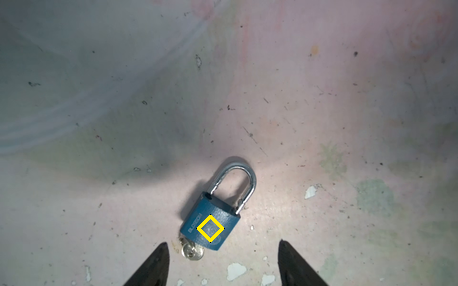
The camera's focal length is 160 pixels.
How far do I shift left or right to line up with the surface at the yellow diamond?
0.9 centimetres to the left.
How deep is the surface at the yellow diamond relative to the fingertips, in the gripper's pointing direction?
2.8 centimetres.
